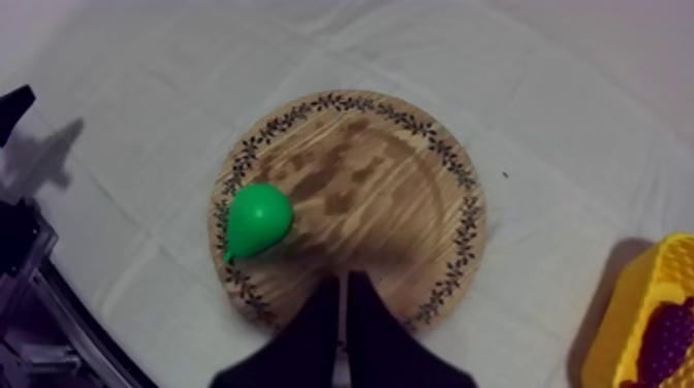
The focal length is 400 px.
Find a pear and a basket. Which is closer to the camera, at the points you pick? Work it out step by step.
Pear: at (256, 219), depth ≈ 39.0 cm
Basket: at (620, 331), depth ≈ 32.5 cm
Compare the depths: 32.5 < 39.0
Closer to the camera: basket
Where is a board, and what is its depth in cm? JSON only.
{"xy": [392, 186], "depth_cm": 45.1}
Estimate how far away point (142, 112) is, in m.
0.49
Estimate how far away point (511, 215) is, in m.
0.44
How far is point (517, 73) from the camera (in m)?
0.50
